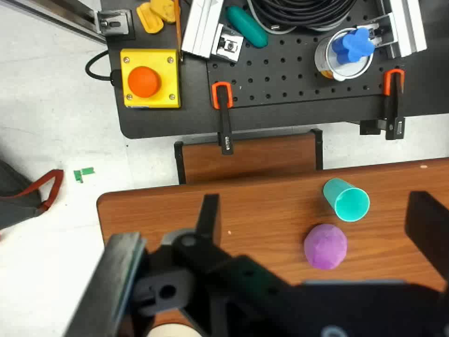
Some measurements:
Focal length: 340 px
<question>To move the view from the red button @ (150, 77) over to the can @ (344, 66), should the frame pan left or right?
Options: left | right</question>
<answer>right</answer>
<question>With x counting up from the image's left edge, would assigning the can @ (344, 66)'s x to the red button @ (150, 77) by mistake give an x that is too small or too large?
Options: too small | too large</question>
<answer>too large</answer>
